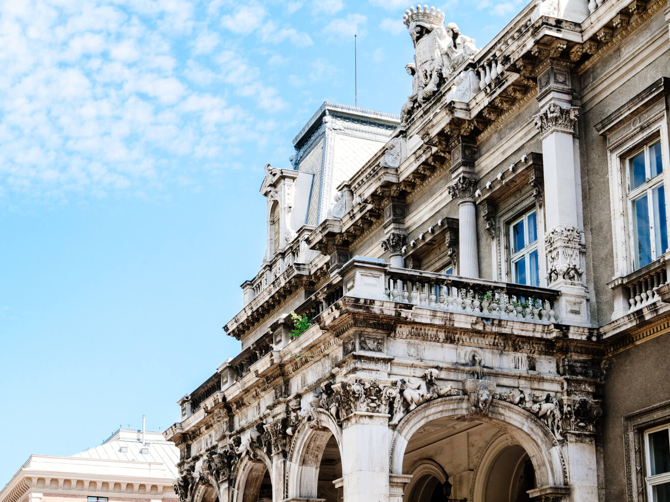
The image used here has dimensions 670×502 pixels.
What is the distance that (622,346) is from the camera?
1974 cm

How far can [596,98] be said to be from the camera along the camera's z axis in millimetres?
21912

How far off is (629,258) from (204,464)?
40.7 feet

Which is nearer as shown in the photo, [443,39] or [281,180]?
[443,39]

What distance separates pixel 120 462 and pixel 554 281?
146ft

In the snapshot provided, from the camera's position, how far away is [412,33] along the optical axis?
1175 inches

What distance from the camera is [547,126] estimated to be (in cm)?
2208

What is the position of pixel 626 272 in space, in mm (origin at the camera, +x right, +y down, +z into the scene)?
(5481, 411, 20053)

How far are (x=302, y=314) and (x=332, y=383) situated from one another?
11.7 feet

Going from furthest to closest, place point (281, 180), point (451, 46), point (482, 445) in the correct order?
1. point (281, 180)
2. point (451, 46)
3. point (482, 445)

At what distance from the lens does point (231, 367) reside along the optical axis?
26.6 meters

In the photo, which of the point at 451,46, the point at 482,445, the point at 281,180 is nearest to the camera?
the point at 482,445

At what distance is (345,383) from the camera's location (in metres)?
18.9

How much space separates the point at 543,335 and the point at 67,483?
44841mm

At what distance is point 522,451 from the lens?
24.2 metres

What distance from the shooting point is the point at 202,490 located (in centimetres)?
2744

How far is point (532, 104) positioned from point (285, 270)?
15133 mm

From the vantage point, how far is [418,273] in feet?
65.0

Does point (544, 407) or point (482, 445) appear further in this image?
point (482, 445)

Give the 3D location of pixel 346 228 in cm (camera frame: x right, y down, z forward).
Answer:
(34, -67, 3139)

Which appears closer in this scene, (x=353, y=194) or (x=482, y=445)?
(x=482, y=445)

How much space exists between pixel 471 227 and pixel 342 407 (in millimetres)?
7566

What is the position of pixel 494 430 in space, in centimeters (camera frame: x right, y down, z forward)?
(355, 399, 2366)
